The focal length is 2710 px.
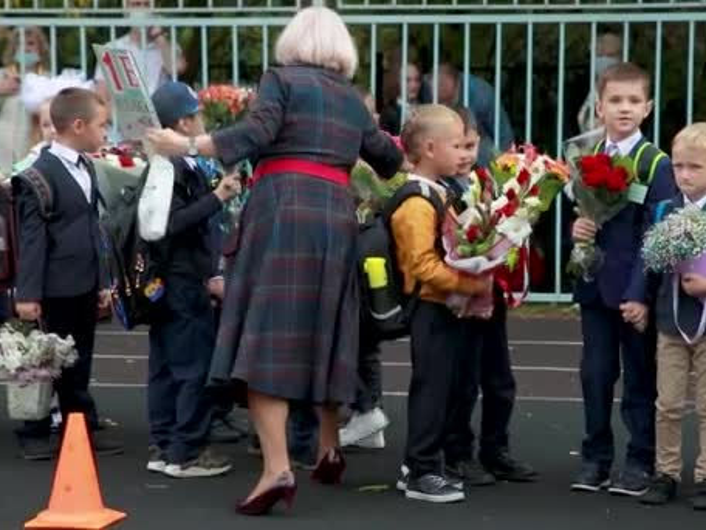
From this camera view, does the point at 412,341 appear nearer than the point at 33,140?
Yes

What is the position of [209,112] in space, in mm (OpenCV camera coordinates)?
(-665, -708, 12615)

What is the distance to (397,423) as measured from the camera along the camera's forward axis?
14031 millimetres

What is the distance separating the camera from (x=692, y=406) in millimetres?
14367

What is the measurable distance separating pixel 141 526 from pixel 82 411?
239cm

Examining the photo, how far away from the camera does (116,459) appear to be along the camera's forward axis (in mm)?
12669

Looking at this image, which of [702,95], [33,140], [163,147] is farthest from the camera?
[702,95]

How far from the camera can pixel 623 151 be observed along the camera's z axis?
11.4 m

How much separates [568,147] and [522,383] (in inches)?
172

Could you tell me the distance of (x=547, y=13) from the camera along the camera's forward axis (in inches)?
780

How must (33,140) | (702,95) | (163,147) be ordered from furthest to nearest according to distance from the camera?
(702,95) → (33,140) → (163,147)

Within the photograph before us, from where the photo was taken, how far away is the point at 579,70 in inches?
790

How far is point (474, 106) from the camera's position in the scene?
19707 millimetres

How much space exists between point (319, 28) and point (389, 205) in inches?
31.7

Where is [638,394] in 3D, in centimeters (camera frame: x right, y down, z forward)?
(122, 55, 1156)

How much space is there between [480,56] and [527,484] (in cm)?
865

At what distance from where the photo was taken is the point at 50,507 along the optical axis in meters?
10.5

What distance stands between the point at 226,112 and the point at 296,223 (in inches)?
75.9

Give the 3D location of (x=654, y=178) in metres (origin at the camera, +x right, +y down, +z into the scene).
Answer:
(1.26, -0.36, 11.34)

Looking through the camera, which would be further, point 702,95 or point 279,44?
point 702,95

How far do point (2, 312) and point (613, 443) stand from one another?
3.22 metres

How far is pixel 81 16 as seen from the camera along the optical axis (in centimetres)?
2043

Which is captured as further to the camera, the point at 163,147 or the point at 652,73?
the point at 652,73
